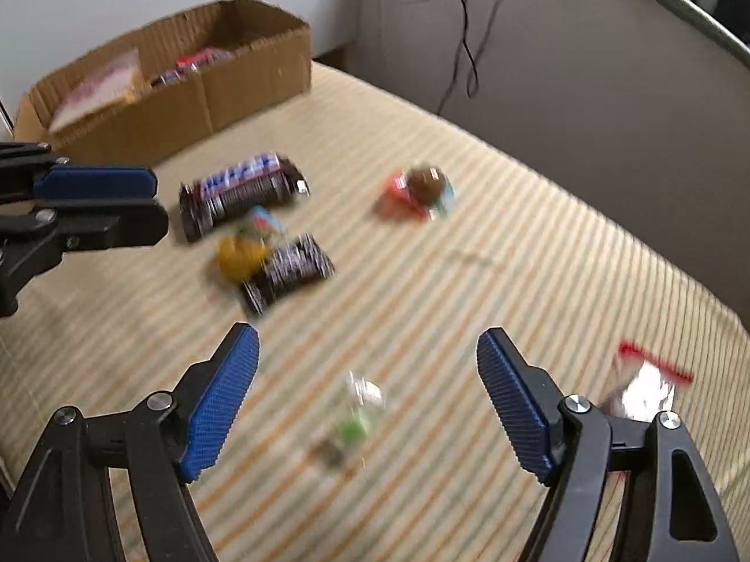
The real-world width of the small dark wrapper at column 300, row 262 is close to two centimetres.
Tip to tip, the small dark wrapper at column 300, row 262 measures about five centimetres.
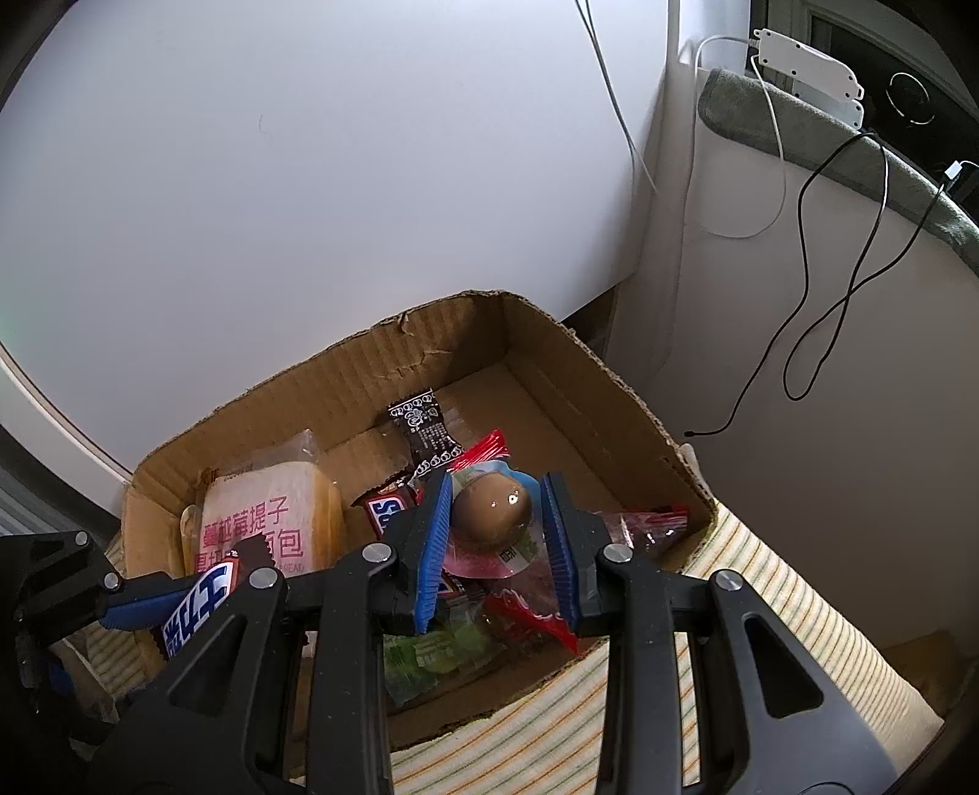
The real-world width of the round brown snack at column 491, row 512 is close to two centimetres.
